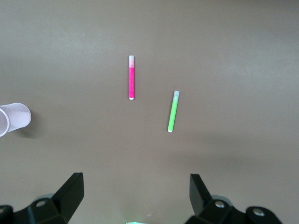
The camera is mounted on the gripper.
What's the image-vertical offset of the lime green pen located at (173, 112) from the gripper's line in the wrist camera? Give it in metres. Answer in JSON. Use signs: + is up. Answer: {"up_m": 0.016}
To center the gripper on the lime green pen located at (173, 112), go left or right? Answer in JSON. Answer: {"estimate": "right"}
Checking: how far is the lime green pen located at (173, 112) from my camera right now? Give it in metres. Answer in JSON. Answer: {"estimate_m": 0.566}
